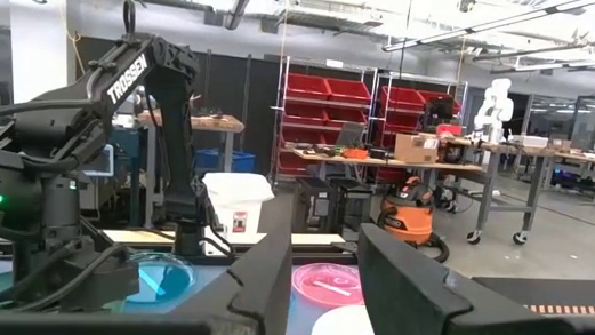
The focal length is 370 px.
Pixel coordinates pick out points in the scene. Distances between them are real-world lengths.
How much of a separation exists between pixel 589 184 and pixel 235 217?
19.695 feet

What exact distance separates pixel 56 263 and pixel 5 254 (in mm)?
476

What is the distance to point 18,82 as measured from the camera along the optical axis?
4529 mm

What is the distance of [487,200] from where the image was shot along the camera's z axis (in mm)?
3477

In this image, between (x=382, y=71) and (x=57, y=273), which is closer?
(x=57, y=273)

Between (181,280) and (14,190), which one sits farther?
(181,280)

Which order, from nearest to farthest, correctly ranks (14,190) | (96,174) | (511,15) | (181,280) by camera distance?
(14,190)
(181,280)
(96,174)
(511,15)

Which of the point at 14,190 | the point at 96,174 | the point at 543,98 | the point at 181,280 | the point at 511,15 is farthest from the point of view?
the point at 543,98

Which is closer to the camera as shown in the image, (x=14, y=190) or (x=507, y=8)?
(x=14, y=190)

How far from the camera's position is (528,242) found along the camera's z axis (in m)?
3.707

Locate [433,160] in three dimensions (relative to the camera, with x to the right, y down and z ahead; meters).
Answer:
(1.264, -0.062, 3.481)

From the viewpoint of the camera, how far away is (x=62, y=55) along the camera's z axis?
4.612 m

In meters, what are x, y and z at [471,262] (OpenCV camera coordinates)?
(1.452, 0.795, 3.107)

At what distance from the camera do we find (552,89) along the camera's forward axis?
5551mm

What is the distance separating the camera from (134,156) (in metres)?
2.796

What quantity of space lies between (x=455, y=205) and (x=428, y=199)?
3.953 feet

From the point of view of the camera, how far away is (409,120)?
4.918 m

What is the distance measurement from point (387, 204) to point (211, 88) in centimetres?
260.6

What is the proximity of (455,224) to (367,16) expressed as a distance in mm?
3073

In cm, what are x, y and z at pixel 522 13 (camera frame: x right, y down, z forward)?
(274.3, -188.0, 459.9)

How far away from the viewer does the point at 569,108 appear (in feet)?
17.877

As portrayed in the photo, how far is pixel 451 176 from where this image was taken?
3999 mm

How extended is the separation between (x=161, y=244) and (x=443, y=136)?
3311 mm
